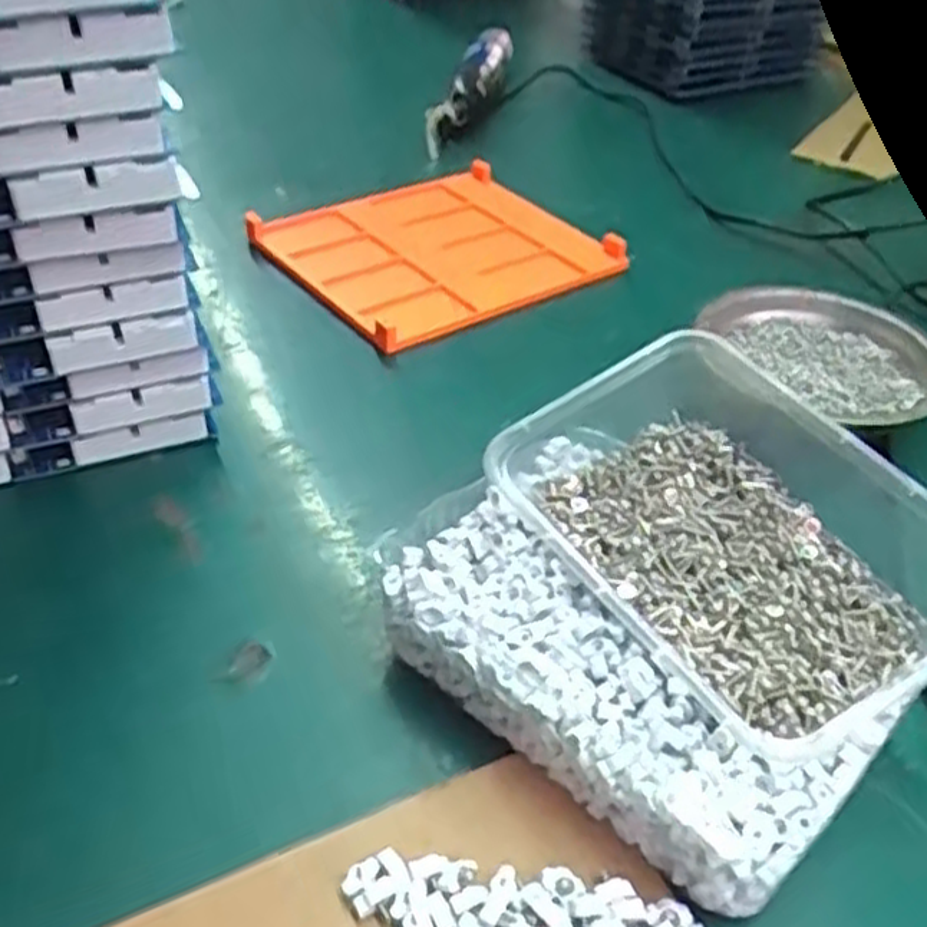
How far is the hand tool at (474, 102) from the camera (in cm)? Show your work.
Edge pixels: (509, 31), (428, 157)
Physical size across the view: about 12.6 cm
Apparent size = sqrt((509 - 428)^2 + (157 - 31)^2) = 150 px
Focal length: about 970 px
Depth = focal length * physical size / apparent size = 970 * 12.6 / 150 = 81.5 cm
